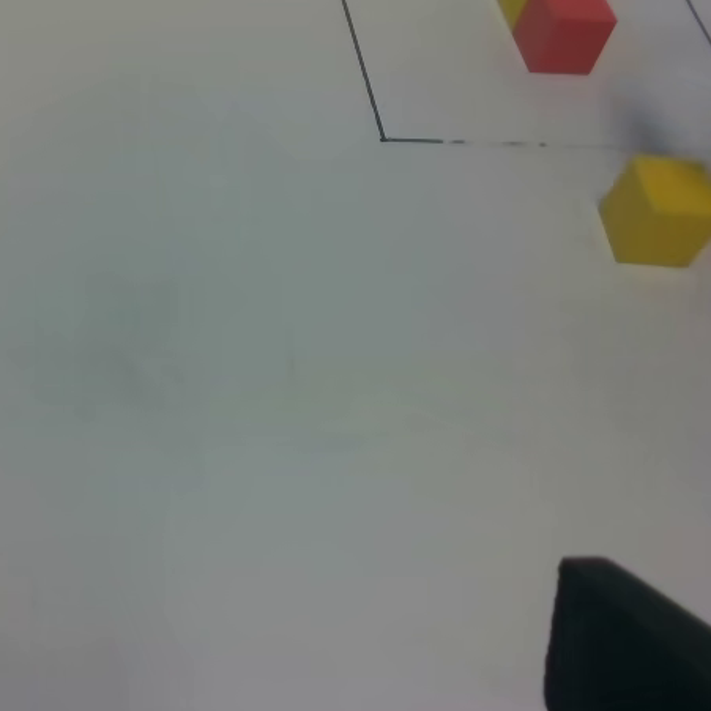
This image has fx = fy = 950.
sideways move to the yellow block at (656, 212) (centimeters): 21.6 to the right
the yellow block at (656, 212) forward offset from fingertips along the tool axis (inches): 14.4
